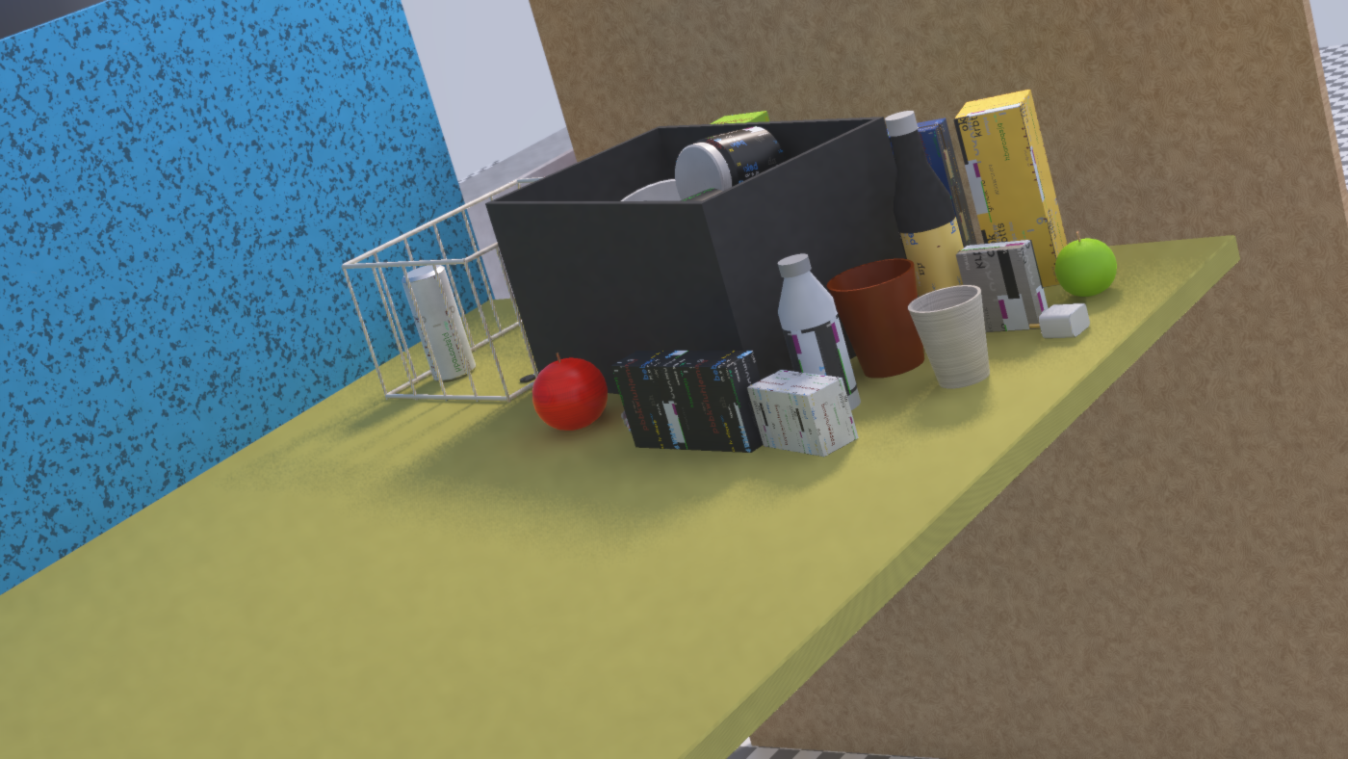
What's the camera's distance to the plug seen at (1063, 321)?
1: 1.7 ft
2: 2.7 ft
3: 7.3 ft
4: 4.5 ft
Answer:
3: 7.3 ft
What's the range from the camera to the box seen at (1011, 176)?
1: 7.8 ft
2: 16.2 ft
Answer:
1: 7.8 ft
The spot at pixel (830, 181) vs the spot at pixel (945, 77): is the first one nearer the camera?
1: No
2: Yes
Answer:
2: Yes
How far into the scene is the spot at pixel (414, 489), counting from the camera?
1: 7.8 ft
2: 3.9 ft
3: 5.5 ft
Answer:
1: 7.8 ft
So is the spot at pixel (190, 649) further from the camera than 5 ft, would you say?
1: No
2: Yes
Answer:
2: Yes
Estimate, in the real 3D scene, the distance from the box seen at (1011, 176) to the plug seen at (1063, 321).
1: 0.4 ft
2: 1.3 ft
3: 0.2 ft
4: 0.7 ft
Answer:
4: 0.7 ft
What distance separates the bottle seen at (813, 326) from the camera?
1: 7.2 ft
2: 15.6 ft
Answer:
1: 7.2 ft
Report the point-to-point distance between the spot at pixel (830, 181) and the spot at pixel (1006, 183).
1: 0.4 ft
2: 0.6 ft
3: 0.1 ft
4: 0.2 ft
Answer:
2: 0.6 ft
